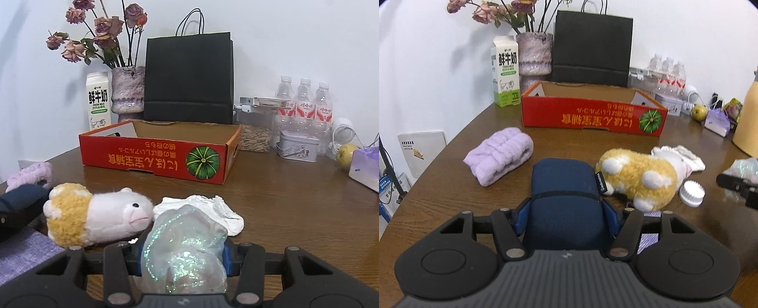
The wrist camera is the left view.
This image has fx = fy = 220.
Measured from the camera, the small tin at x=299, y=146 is 51.5 cm away.
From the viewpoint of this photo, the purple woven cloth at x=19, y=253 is 16.2 cm away.
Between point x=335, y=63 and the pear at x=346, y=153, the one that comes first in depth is the pear at x=346, y=153.
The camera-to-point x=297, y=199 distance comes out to 31.8 cm.
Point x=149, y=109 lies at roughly 63.1 cm from the camera.
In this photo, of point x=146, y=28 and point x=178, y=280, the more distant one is point x=146, y=28.
